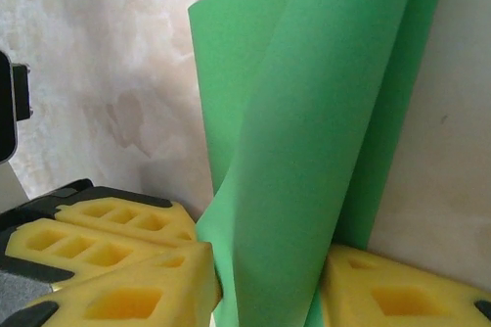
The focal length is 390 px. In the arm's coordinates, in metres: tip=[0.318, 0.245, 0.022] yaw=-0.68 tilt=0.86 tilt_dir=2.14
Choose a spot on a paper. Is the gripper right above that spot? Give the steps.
Paper: pixel (328, 104)
Where the gripper would land: (270, 262)
Gap right in the image ≈ 0.020 m
Gap up in the image ≈ 0.042 m
Image right, in the arm's axes = (cos(yaw), sin(yaw)) = (cos(-0.68), sin(-0.68)) = (0.778, -0.629)
Image up, in the arm's axes = (-sin(yaw), cos(yaw)) = (0.629, 0.778)
Move = gap right × image right + gap up × image up = 0.020 × (0.778, -0.629) + 0.042 × (0.629, 0.778) = (0.042, 0.020) m
Target = tip + move = (0.318, 0.245) + (0.042, 0.020) = (0.360, 0.265) m
Length of the move = √(0.042² + 0.020²) = 0.047 m
Lined up (within 0.02 m)? 0.047 ≥ 0.02, so no
